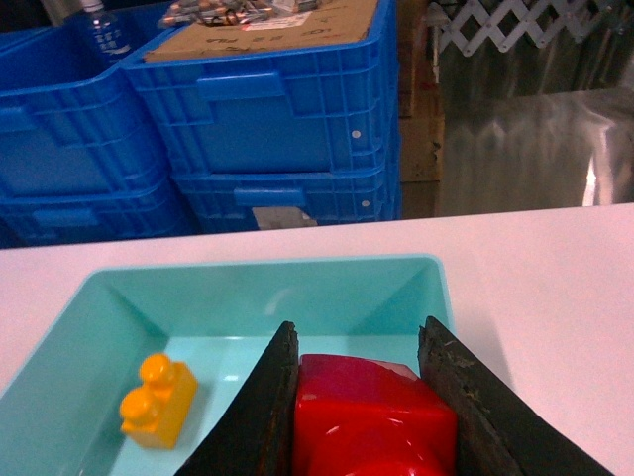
Distance between the red block at (x=371, y=416) and point (x=34, y=121) please
(A) 99.9 cm (B) 59.3 cm
(B) 59.3 cm
the red block at (x=371, y=416) further than 10 cm from cam
(A) Yes (B) No
(B) No
For point (x=264, y=210) and point (x=310, y=408), whose distance to the camera is larger?
(A) point (x=310, y=408) (B) point (x=264, y=210)
(B) point (x=264, y=210)
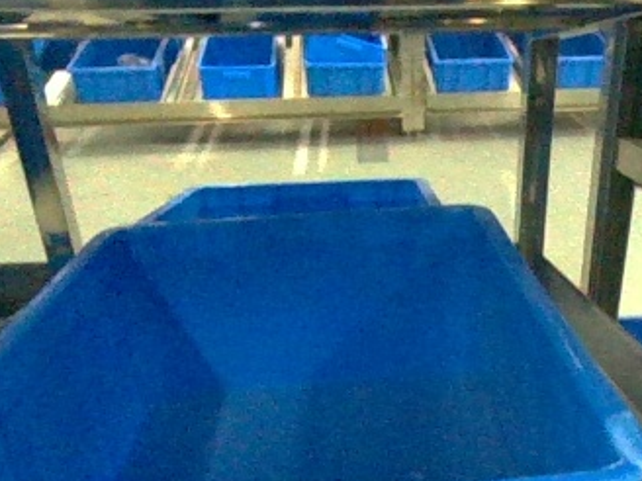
Distance between point (x=635, y=71) and the dark blue ribbed crate at (x=259, y=442) please
(A) 69.6 cm (B) 146.6 cm
(A) 69.6 cm
the dark blue ribbed crate at (x=259, y=442) further than 45 cm from cam
(A) No (B) Yes
(B) Yes
For point (x=635, y=71) and point (x=457, y=392), whose distance to the camera is larger?
(A) point (x=457, y=392) (B) point (x=635, y=71)
(B) point (x=635, y=71)
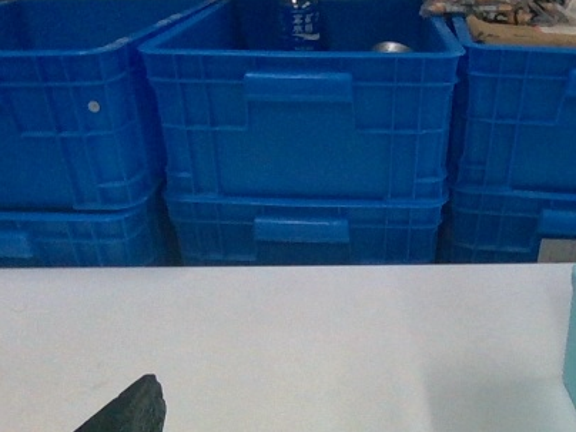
Distance between point (x=322, y=96) and point (x=452, y=307) please
(A) 6.5 cm (B) 12.3 cm (C) 23.6 cm (D) 3.4 cm
(C) 23.6 cm
point (x=141, y=47) further than 24 cm from cam
(A) Yes (B) No
(A) Yes
For point (x=2, y=211) and point (x=452, y=307), whose distance to the camera is larger?
(A) point (x=2, y=211) (B) point (x=452, y=307)
(A) point (x=2, y=211)
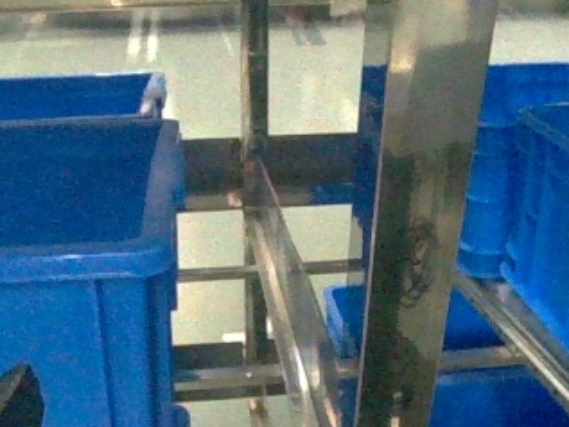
Distance between point (x=13, y=298) and point (x=539, y=221) please
(A) 73.8 cm (B) 43.4 cm (C) 125.4 cm (D) 25.5 cm
(B) 43.4 cm
point (x=146, y=377) further than 70 cm from cam
(A) Yes (B) No
(B) No
For point (x=557, y=278) and point (x=507, y=226), whose distance to the camera is larger?
(A) point (x=507, y=226) (B) point (x=557, y=278)
(A) point (x=507, y=226)
